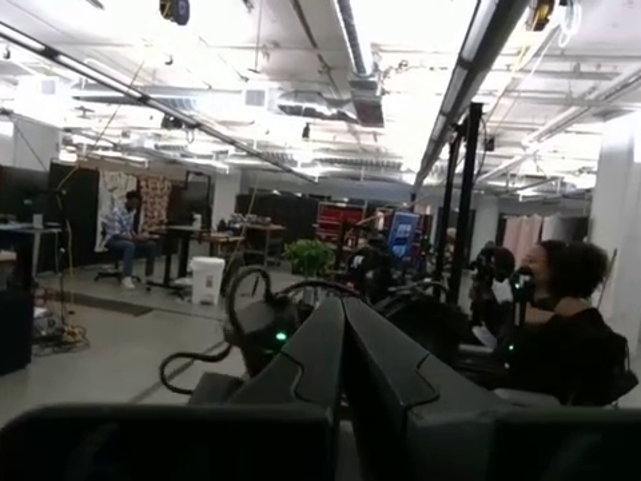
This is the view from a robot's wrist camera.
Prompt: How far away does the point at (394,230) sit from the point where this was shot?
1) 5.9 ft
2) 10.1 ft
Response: 2

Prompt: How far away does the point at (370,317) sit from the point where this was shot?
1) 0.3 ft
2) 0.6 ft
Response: 1

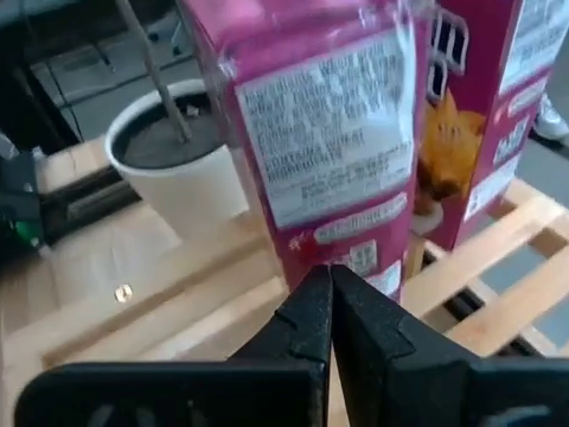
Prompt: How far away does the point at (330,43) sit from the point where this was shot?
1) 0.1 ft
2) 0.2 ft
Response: 2

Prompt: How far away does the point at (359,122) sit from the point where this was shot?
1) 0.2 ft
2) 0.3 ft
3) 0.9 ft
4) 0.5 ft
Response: 2

